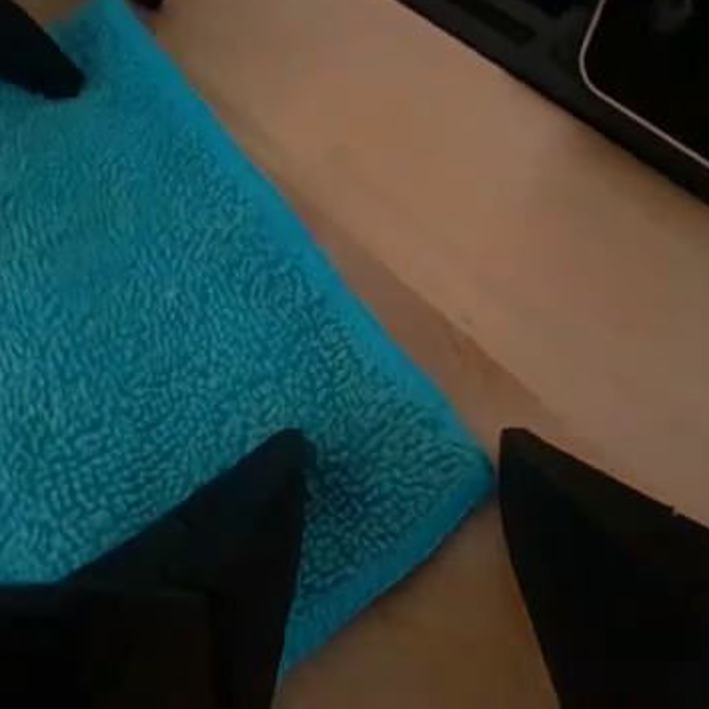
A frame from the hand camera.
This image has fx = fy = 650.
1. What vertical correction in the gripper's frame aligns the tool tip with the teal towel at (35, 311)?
You'd move 22 mm up.
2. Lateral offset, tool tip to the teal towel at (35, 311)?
Looks like 70 mm to the left.
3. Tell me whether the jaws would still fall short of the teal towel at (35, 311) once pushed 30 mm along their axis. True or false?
False.
